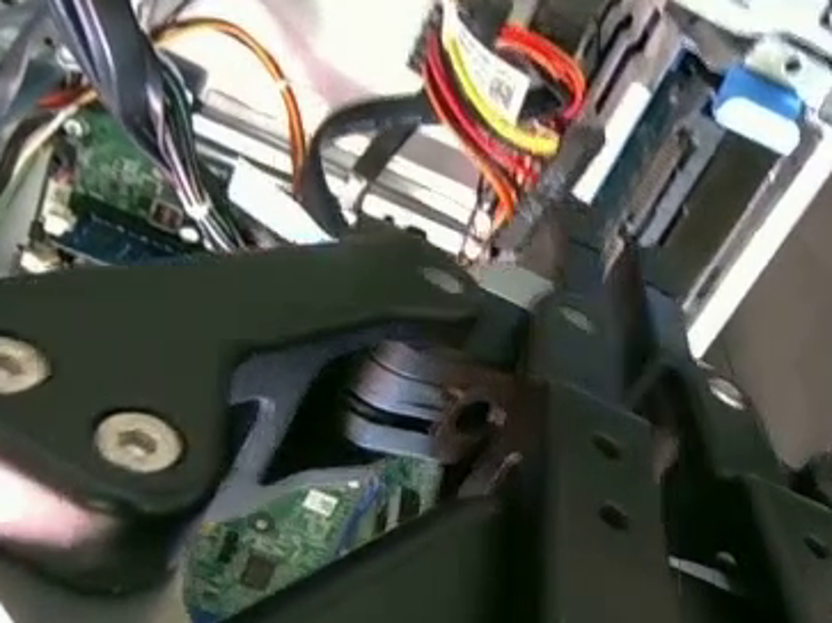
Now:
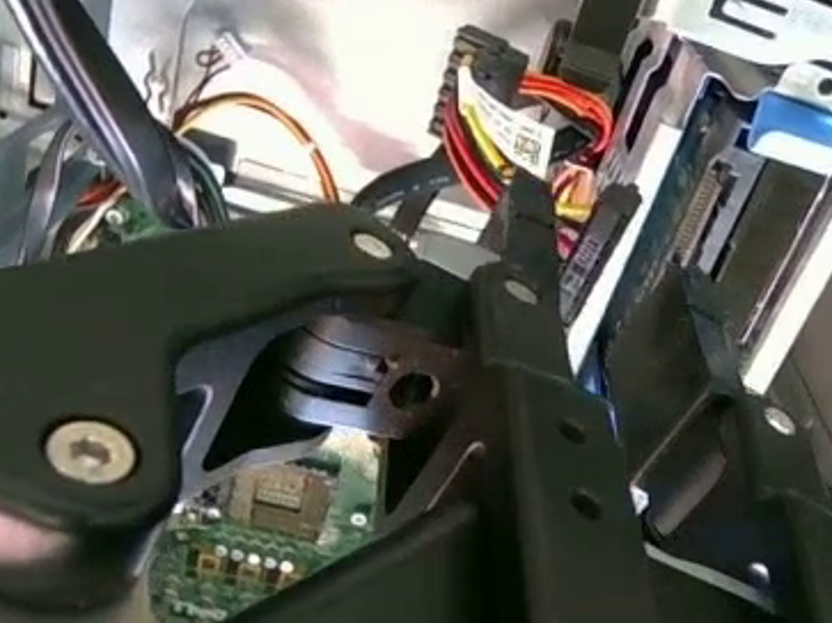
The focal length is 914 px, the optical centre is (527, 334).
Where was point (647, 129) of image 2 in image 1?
[618, 93]
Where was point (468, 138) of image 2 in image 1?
[449, 75]
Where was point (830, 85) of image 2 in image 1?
[796, 66]
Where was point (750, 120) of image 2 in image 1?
[717, 89]
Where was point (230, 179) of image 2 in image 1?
[197, 107]
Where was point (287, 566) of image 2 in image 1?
hidden
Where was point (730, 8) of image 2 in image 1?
out of view
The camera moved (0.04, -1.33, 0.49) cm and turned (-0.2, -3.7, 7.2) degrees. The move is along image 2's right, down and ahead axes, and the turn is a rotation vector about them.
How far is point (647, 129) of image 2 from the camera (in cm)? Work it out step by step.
In image 1: (618, 93)
Lens distortion: small
Without the rotation = (618, 93) rotated by (0.2, 3.7, -7.2) degrees = (647, 74)
Parallax in y = 74 - 129 = -55 px
Pixels from centre = 74 - 334 = -260 px
Depth = (focal length × move down - pixels from centre × move ahead) / parallax = (914 × (-1.33) - (-260) × 0.49) / (-55) = (-1215.62 - (-127.4)) / (-55) = -1088.22 / (-55) = 19.8 cm
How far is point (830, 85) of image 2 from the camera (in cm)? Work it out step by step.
In image 1: (796, 66)
Lens distortion: small
Without the rotation = (796, 66) rotated by (0.2, 3.7, -7.2) degrees = (825, 21)
Parallax in y = 21 - 85 = -64 px
Pixels from centre = 21 - 334 = -313 px
Depth = (focal length × move down - pixels from centre × move ahead) / parallax = (914 × (-1.33) - (-313) × 0.49) / (-64) = (-1215.62 - (-153.37)) / (-64) = -1062.25 / (-64) = 16.6 cm
